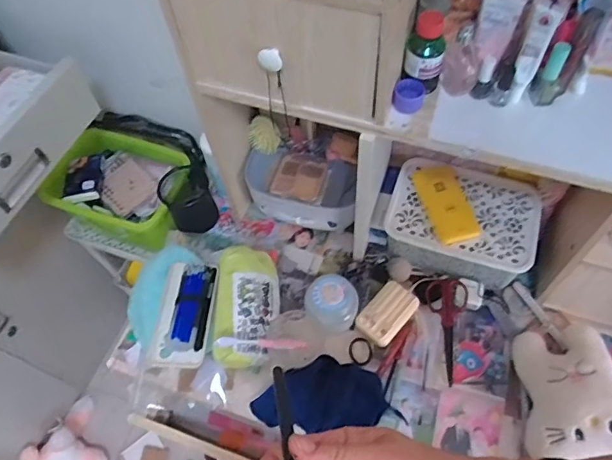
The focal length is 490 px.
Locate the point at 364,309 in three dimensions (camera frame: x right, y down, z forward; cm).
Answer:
(9.0, 12.2, 75.8)

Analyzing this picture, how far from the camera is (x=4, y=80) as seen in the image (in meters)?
0.761

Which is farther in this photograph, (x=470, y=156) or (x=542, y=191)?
(x=542, y=191)

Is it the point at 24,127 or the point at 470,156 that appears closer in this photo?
the point at 470,156

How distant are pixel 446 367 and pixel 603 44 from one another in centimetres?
46.8

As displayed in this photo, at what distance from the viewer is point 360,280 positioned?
0.801 metres

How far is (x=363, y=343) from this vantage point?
0.746m

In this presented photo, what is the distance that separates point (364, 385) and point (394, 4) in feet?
1.642

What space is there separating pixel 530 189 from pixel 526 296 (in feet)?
0.539

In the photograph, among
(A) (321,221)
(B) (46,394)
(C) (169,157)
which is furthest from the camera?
(B) (46,394)

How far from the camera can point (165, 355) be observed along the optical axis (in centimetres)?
70.0

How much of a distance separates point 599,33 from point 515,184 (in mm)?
258

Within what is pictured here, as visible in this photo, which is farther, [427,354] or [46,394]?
[46,394]

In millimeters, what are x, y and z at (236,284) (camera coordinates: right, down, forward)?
(-100, 79, 723)

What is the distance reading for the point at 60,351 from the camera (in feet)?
3.770

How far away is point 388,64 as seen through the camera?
50.9cm

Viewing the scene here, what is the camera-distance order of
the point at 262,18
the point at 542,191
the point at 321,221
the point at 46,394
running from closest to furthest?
the point at 262,18
the point at 542,191
the point at 321,221
the point at 46,394

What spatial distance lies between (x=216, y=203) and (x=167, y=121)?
19.5 centimetres

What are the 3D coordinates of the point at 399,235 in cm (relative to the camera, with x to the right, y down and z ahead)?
(14.0, 0.7, 73.4)

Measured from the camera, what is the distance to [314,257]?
2.679 ft

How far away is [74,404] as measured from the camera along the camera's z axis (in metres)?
1.265

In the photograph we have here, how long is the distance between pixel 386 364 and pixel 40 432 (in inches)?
35.16

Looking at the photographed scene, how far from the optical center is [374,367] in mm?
732
